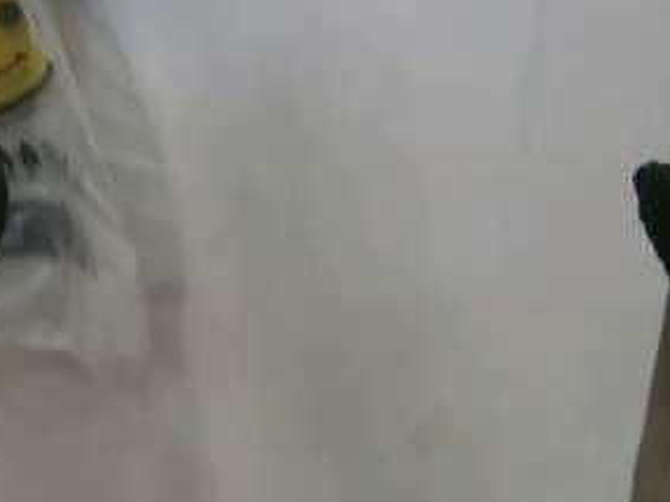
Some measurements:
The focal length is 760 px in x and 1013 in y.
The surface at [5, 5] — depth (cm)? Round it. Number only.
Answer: 52
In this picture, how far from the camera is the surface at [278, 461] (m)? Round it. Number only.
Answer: 0.72
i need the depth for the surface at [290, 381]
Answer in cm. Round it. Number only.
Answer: 68
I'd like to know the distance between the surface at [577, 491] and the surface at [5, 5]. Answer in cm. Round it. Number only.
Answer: 60
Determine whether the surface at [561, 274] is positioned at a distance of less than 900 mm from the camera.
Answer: Yes
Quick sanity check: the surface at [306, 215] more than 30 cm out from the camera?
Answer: Yes
